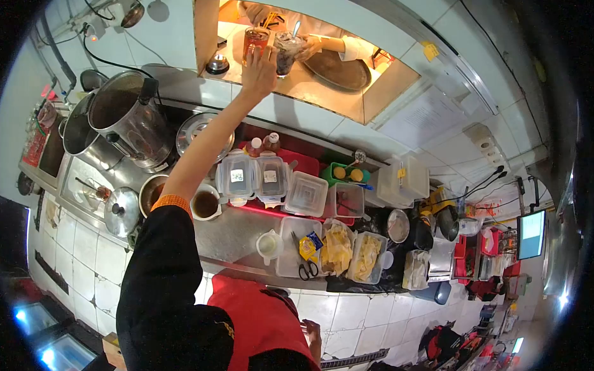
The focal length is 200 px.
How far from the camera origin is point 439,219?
34.13 inches

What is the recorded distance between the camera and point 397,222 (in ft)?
3.201

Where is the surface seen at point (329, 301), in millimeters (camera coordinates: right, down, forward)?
(312, 1085, 1595)

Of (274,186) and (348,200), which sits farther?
(348,200)

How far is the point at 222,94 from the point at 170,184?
455mm

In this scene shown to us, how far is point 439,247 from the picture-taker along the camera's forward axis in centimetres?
106.7

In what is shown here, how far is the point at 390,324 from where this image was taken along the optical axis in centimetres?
174.3

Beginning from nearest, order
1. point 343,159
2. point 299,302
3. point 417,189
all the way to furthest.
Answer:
point 417,189
point 343,159
point 299,302

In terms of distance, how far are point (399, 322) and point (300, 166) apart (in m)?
2.469

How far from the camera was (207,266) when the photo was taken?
651 mm

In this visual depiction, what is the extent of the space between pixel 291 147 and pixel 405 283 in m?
0.938

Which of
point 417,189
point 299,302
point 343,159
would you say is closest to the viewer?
point 417,189

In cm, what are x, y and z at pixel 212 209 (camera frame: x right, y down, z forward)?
(-27.7, 7.9, 60.0)

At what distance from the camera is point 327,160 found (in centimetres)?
83.3

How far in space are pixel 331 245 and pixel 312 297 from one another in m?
1.042

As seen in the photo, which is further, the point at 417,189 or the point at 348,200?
the point at 348,200

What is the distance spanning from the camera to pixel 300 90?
1.989 feet

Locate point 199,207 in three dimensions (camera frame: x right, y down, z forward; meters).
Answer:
(-0.328, 0.075, 0.604)

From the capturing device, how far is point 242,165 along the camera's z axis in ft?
2.017

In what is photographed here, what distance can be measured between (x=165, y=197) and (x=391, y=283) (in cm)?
108.3

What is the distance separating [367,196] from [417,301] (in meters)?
2.359

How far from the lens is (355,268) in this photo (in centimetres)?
80.2

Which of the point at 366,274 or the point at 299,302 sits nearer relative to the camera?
the point at 366,274
